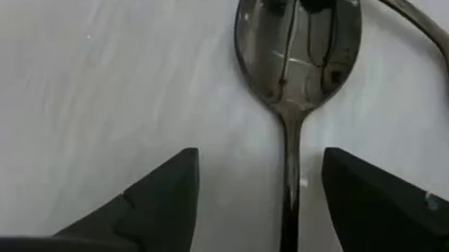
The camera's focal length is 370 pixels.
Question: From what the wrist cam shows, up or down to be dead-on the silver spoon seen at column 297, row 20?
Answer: Up.

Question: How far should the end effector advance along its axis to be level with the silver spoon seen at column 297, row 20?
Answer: Roughly 0.015m.

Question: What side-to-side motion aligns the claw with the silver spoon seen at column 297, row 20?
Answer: Right: 0.011m.

